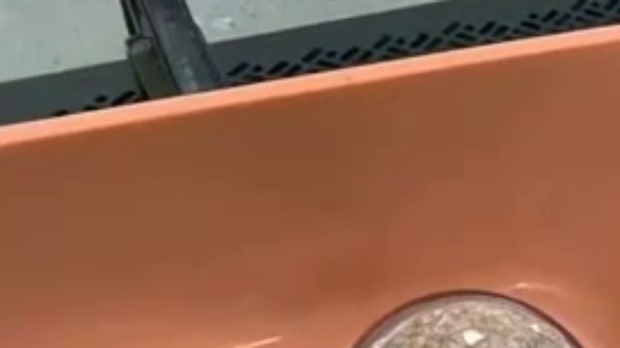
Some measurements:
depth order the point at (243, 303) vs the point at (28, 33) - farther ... the point at (28, 33)
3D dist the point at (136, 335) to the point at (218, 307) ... 0.02m
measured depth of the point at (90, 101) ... 0.53m
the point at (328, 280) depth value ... 0.15m
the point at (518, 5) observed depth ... 0.58m
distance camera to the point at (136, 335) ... 0.15m
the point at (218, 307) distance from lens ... 0.15m
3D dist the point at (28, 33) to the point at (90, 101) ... 0.82m
